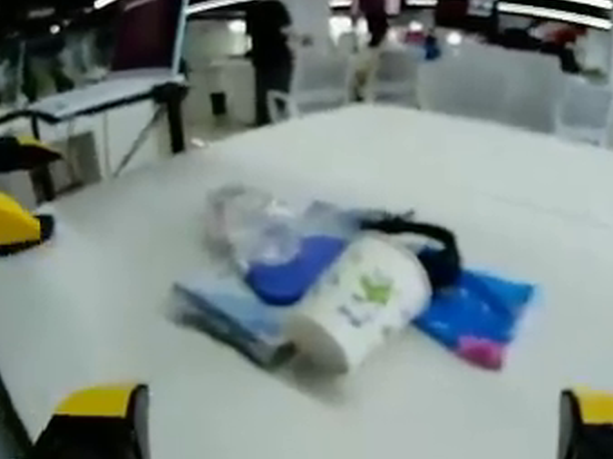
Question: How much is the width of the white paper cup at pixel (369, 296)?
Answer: 2.2 inches

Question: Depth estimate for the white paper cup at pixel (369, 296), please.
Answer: 9.0 inches

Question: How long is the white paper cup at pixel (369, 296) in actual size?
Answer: 3.7 inches

